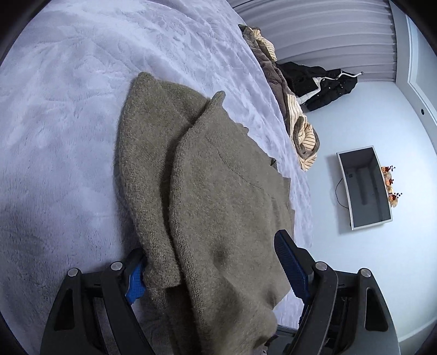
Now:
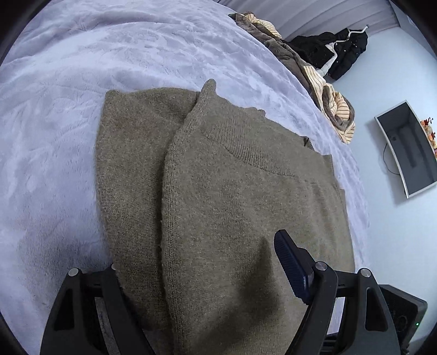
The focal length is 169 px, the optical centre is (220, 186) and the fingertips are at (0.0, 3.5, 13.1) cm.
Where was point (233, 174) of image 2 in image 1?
[220, 175]
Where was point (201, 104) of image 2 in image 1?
[210, 112]
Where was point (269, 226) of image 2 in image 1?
[240, 222]
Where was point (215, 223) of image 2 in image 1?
[207, 207]
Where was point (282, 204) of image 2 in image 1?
[251, 207]
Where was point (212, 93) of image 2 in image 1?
[220, 104]
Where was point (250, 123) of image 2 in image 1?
[237, 137]
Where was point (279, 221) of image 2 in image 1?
[247, 220]
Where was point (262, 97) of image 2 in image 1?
[248, 116]
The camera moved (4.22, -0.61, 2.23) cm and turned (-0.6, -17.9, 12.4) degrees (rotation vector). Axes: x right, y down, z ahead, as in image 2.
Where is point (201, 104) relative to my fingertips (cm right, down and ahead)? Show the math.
Same point in image 1: (210, 112)
Lens distortion: small
Without the rotation = (210, 112) rotated by (0.6, 17.9, -12.4) degrees = (247, 107)
Parallax in x = 247 - 201 = 46 px
Pixels from centre = 247 - 220 = 27 px
Depth = (focal length * move right - pixels from centre * move ahead) / parallax = (169 * 4.22 - 27 * 2.23) / 46 = (713.18 - 60.21) / 46 = 652.97 / 46 = 14.2 cm
Right of the camera ~ -1.7 cm
Down from the camera ~ -7.5 cm
Offset = (right, down, depth) - fingertips = (-1.7, -7.5, 14.2) - (0.0, 3.5, 13.1) = (-1.7, -11.0, 1.1) cm
Between the fingers? no
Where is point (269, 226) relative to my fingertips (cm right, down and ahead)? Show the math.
Same point in image 1: (240, 222)
Lens distortion: small
Without the rotation = (240, 222) rotated by (0.6, 17.9, -12.4) degrees = (305, 212)
Parallax in x = 305 - 269 = 36 px
Pixels from centre = 305 - 220 = 85 px
Depth = (focal length * move right - pixels from centre * move ahead) / parallax = (169 * 4.22 - 85 * 2.23) / 36 = (713.18 - 189.55) / 36 = 523.63 / 36 = 14.5 cm
Right of the camera ~ 4.5 cm
Down from the camera ~ 3.6 cm
Offset = (right, down, depth) - fingertips = (4.5, 3.6, 14.5) - (0.0, 3.5, 13.1) = (4.5, 0.1, 1.4) cm
Between the fingers? maybe
